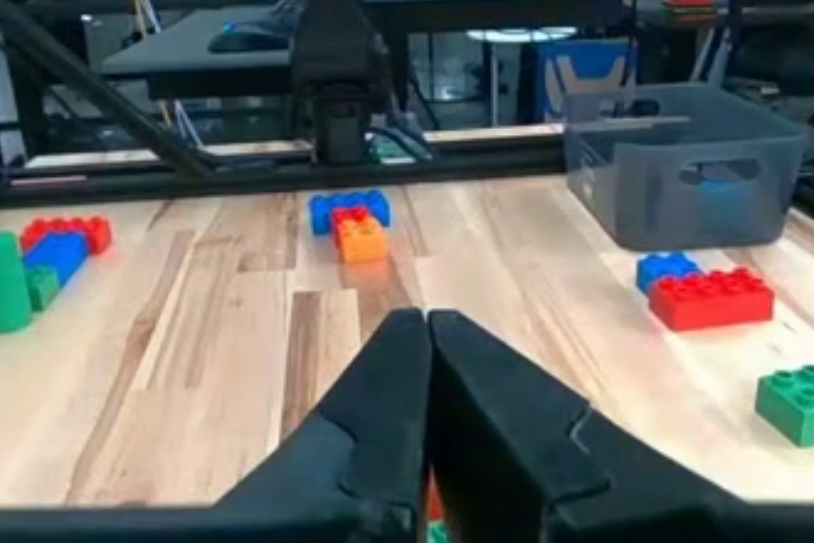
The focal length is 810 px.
> What lateral offset separates the red plastic studded brick located at <706, 299> from the gripper's fingertips (centimetres)? Return JSON. Positive means right.
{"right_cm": 19.5}
> Along the approach axis only, how far from the fingertips to the red plastic studded brick located at <706, 299> (centimetres)? Return JSON.
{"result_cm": 33.1}
